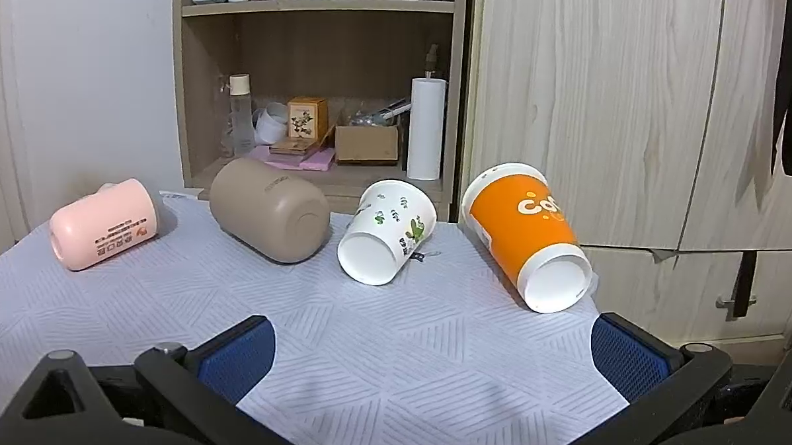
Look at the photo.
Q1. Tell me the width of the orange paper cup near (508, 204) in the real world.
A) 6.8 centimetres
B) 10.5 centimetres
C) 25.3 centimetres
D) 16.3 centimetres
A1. A

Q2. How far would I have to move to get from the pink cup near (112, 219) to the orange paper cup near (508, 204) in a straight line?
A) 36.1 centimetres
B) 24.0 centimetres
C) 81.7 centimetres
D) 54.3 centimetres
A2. A

